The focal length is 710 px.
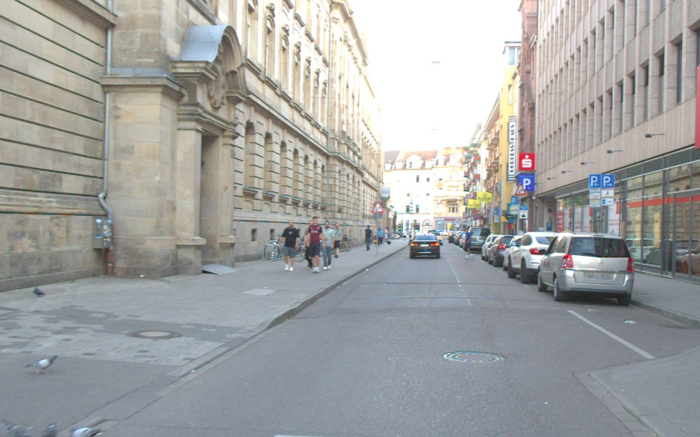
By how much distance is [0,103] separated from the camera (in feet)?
46.3

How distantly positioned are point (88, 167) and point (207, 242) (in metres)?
5.58

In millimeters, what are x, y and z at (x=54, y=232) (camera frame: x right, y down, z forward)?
(-6520, 292, 15721)

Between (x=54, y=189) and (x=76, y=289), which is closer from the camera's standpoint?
(x=76, y=289)

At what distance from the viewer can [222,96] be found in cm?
2209

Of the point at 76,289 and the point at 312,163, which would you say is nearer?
the point at 76,289

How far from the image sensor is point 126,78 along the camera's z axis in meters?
18.3

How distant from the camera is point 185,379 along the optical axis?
7.55 m

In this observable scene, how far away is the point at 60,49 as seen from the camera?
16346mm

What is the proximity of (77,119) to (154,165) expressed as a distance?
218 centimetres

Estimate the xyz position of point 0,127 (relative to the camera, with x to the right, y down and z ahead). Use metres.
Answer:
(-6.92, -1.71, 14.12)

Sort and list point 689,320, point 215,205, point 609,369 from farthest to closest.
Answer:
1. point 215,205
2. point 689,320
3. point 609,369

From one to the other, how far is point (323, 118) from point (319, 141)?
11.9 feet

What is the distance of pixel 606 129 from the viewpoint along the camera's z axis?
30.4 meters

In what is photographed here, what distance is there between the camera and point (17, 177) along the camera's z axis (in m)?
14.7

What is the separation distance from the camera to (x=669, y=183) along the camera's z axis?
23409 mm

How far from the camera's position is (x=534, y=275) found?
22735 millimetres

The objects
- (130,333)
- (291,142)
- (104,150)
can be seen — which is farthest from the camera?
(291,142)

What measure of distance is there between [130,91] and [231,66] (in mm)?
4699

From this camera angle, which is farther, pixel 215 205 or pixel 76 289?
pixel 215 205

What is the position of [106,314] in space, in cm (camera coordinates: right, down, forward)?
(-415, 156, 1210)

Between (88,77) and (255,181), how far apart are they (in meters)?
13.4

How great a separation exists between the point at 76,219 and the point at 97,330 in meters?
7.04
